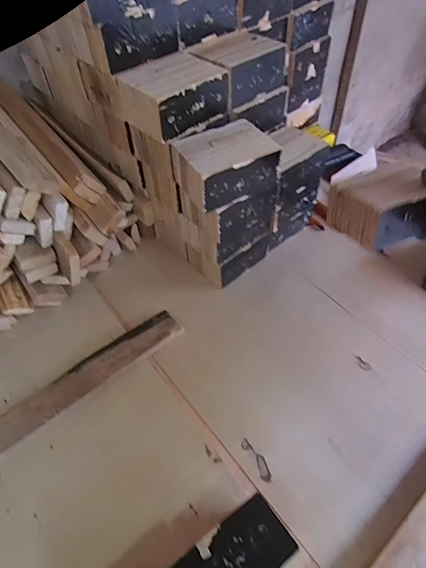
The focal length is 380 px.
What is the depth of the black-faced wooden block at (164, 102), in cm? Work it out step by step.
Edges: (125, 114), (227, 77)
Physical size ~ 15.3 cm
Size in the image = sqrt((227 - 125)**2 + (114 - 77)**2) = 109 px
Depth = focal length * physical size / size in the image = 380 * 15.3 / 109 = 53.3 cm
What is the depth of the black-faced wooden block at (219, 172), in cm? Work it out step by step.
Edges: (176, 182), (280, 147)
Physical size ~ 15.0 cm
Size in the image = sqrt((280 - 176)**2 + (182 - 147)**2) = 110 px
Depth = focal length * physical size / size in the image = 380 * 15.0 / 110 = 51.8 cm
